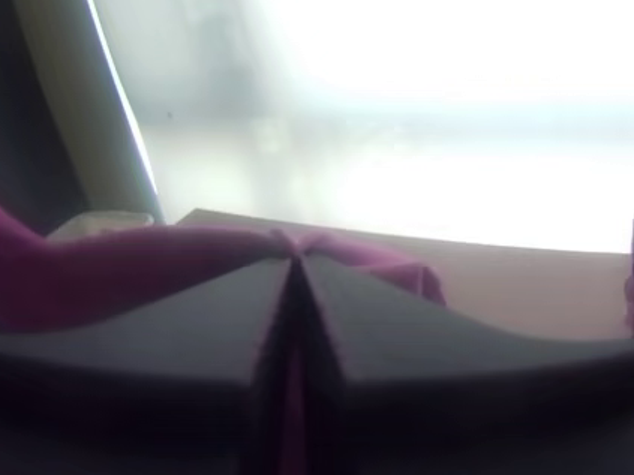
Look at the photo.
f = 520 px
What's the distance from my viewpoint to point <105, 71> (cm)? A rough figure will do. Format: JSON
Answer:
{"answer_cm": 137}
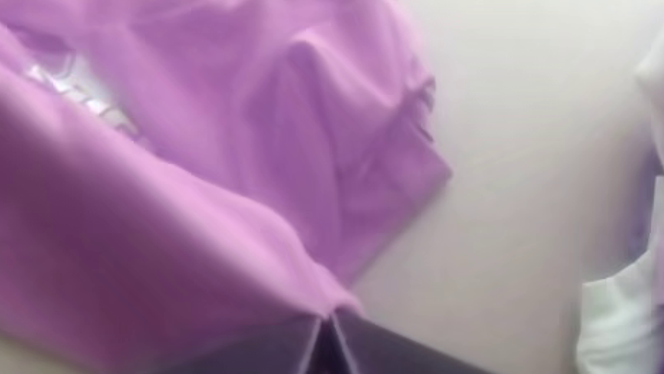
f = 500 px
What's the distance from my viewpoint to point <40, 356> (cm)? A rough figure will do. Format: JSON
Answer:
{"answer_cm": 20}
